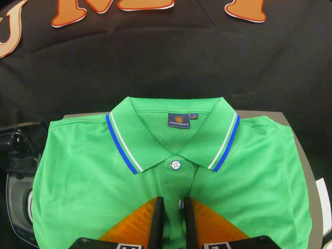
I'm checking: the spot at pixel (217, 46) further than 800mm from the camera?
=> no
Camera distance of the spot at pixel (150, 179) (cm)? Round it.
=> about 16cm
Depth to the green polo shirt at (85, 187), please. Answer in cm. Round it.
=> about 15cm
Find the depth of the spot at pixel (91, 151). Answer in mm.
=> about 183mm
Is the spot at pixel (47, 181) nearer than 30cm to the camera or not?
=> yes
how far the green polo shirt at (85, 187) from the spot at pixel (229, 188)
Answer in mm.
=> about 160mm
